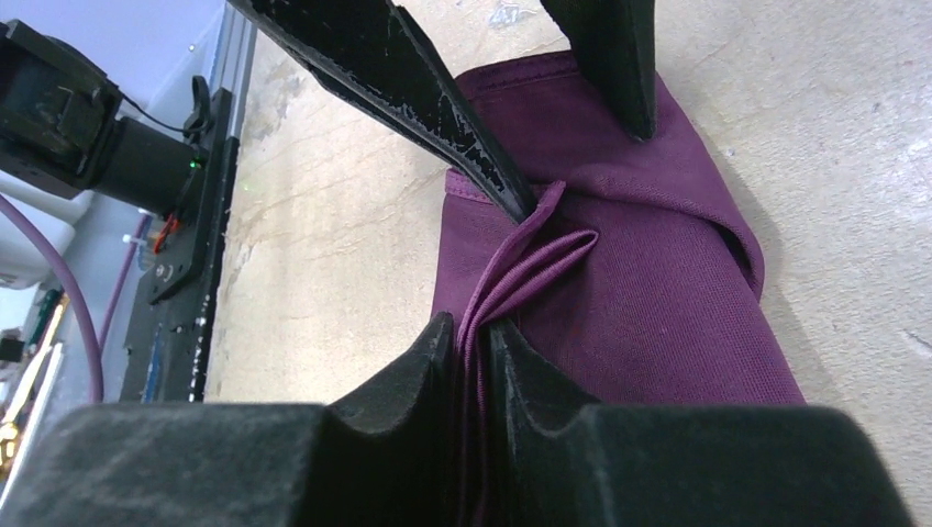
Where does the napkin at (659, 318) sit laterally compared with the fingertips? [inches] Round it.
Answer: right 2
